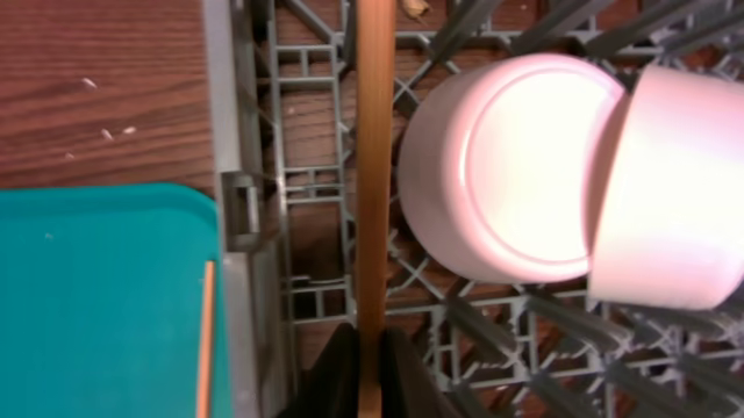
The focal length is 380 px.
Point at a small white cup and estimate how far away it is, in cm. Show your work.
Pixel: (667, 257)
Edge pixels: (659, 306), (705, 77)
Apparent size = √((705 − 659)² + (306 − 77)²) = 234 px
Real size ≈ 9.8 cm
Distance = focal length × real size ÷ apparent size = 380 × 9.8 ÷ 234 = 15.9 cm
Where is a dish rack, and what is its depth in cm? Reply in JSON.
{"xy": [533, 350], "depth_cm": 24.1}
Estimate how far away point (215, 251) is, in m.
0.23
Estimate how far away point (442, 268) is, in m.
0.24
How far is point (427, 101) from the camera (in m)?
0.18
